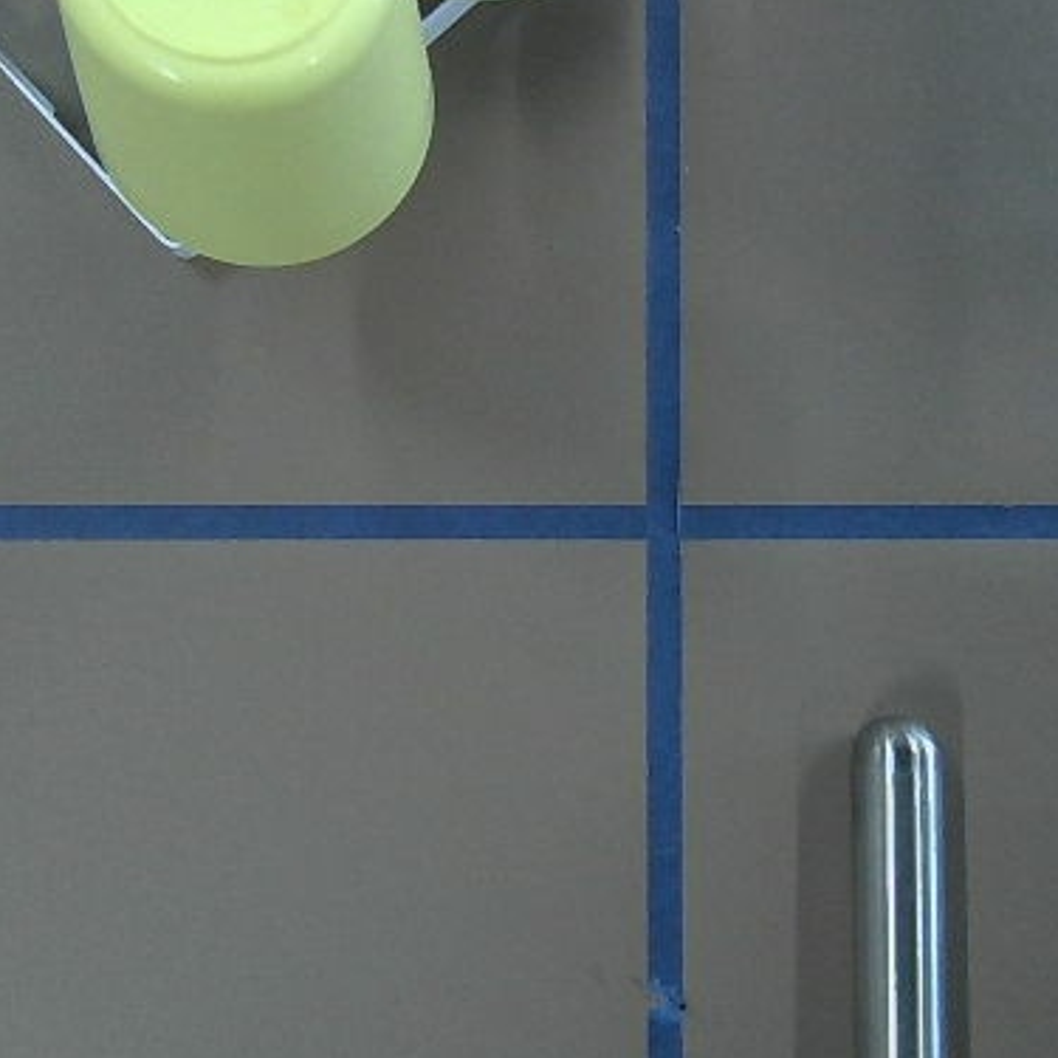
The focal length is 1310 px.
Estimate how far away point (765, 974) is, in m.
0.372
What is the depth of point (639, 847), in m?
0.372
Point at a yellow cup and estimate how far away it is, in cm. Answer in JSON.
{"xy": [238, 4], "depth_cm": 21.3}
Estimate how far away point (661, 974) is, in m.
0.371
